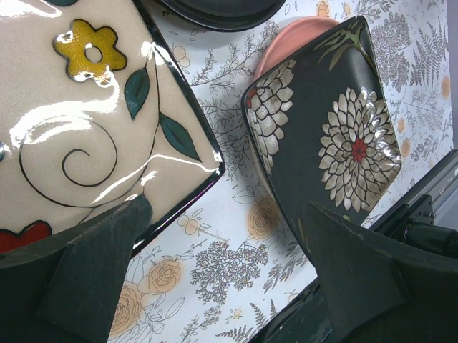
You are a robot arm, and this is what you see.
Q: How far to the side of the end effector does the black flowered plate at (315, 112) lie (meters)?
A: Right by 0.091 meters.
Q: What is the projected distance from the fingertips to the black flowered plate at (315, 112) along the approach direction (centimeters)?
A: 14.0 centimeters.
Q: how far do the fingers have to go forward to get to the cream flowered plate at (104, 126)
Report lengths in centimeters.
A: 3.8 centimeters.
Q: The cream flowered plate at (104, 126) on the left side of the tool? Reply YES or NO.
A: YES.
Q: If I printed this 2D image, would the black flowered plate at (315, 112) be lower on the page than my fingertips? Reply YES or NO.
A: NO.
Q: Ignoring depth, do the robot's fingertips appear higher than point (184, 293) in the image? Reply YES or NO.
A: YES.
